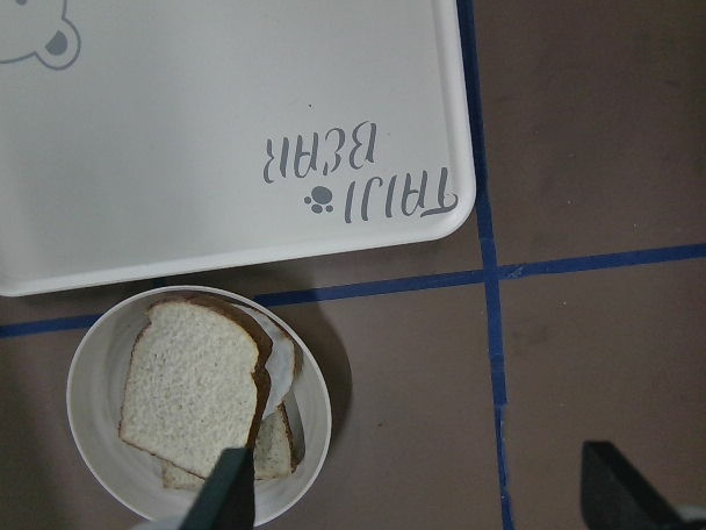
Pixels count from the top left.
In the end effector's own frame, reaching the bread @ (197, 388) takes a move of 13.8 cm to the left, 5.2 cm down and 21.8 cm forward.
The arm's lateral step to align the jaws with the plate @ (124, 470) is 21.1 cm to the left.
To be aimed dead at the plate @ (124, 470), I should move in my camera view down.
